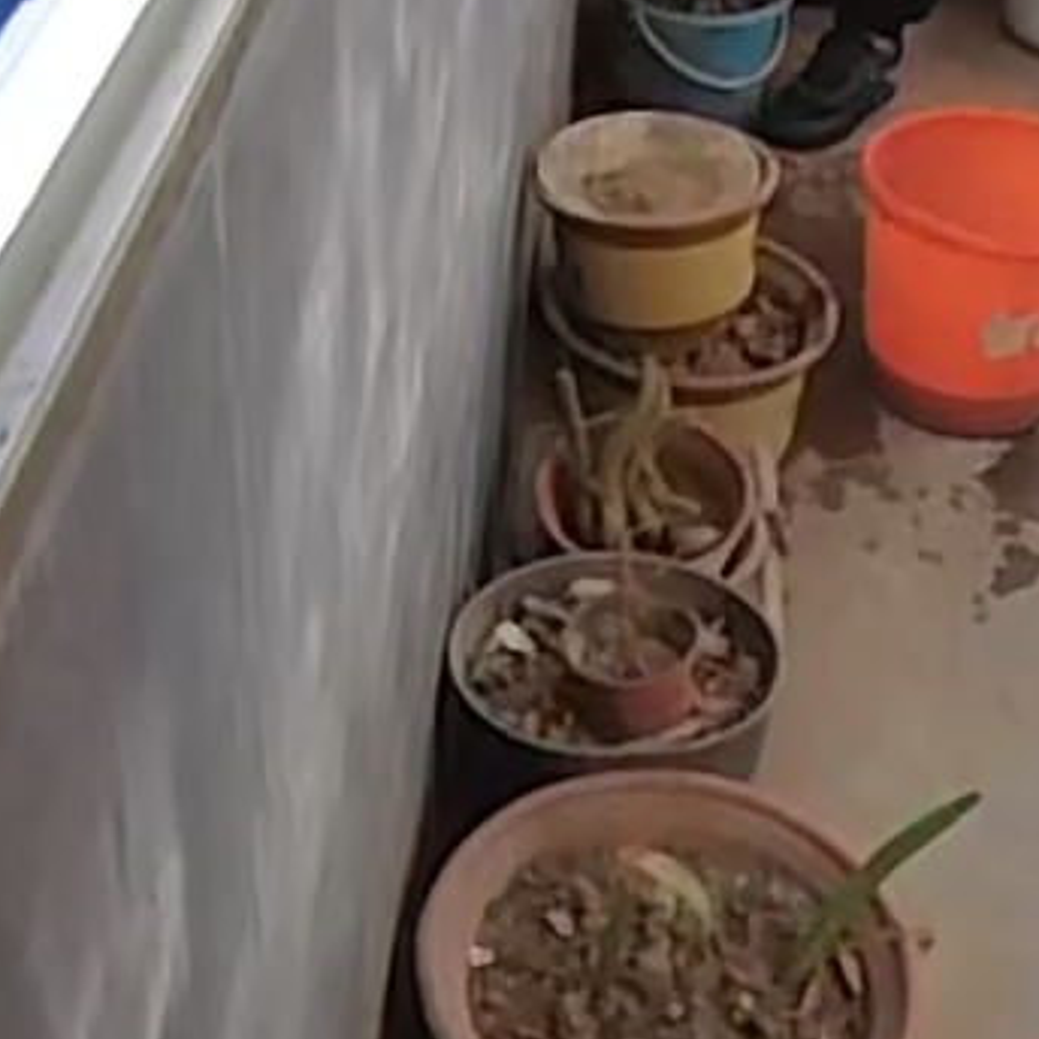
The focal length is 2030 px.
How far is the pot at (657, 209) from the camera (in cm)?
180.0
